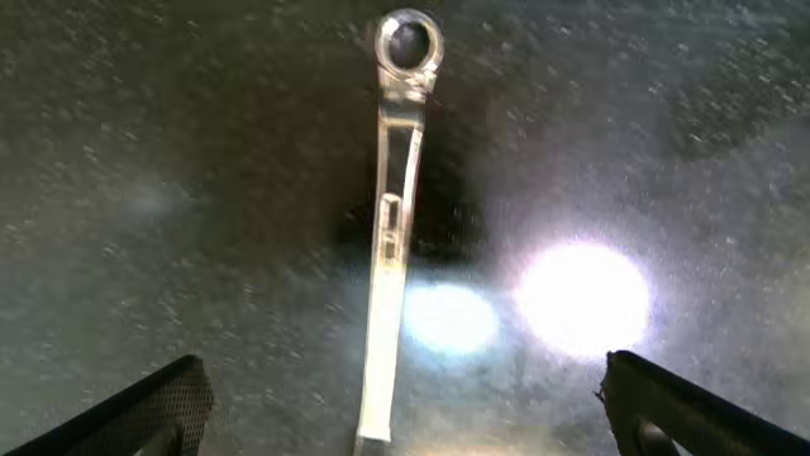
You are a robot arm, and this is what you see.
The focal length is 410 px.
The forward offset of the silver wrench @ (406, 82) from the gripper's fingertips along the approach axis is 8.8 cm.
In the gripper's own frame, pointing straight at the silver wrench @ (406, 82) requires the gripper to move up.
